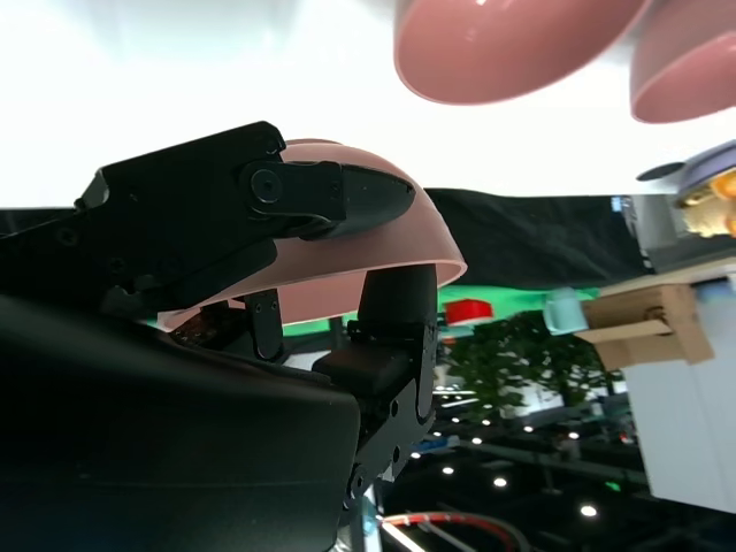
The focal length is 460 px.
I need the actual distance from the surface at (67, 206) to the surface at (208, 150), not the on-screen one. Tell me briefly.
They're about 43.2 cm apart.
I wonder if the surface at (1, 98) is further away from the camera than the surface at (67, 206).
No.
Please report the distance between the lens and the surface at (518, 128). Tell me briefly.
About 43.8 cm.
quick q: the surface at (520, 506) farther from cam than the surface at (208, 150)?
Yes.
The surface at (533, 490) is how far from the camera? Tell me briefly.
Looks like 482.7 cm.
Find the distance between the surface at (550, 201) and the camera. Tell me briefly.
The depth is 93.0 cm.
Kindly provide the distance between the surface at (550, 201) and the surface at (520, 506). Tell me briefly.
460.5 cm or so.
